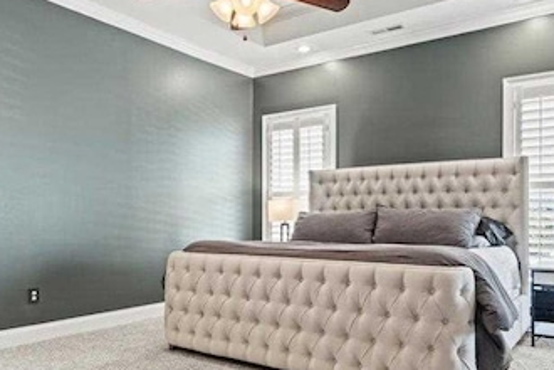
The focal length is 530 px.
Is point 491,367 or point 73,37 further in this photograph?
point 73,37

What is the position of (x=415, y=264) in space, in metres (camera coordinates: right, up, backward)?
(0.73, -0.43, -2.82)

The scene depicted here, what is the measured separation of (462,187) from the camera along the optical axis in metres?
4.91

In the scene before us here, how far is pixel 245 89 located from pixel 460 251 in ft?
13.7

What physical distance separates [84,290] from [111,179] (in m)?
1.04

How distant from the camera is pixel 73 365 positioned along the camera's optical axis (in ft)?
11.0

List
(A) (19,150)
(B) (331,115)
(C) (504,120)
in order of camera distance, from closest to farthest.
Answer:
(A) (19,150)
(C) (504,120)
(B) (331,115)

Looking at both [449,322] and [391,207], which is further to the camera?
[391,207]

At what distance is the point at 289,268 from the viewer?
10.4 feet

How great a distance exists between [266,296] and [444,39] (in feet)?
11.0

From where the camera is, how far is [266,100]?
6550 millimetres

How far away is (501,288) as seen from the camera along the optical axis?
292 centimetres

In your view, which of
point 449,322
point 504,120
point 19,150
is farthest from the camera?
point 504,120

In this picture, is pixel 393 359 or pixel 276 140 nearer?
pixel 393 359

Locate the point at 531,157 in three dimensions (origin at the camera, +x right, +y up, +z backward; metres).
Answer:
(2.21, 0.23, -4.74)

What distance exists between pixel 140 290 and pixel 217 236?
1.25 m

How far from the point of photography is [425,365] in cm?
263

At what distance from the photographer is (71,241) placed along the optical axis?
4.42 meters

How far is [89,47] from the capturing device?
15.4 feet

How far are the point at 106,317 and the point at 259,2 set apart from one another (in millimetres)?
3087

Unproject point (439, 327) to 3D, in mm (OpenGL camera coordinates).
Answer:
(805, -713, -2627)

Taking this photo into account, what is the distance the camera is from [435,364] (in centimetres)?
260

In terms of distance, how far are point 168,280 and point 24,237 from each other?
1.28 meters
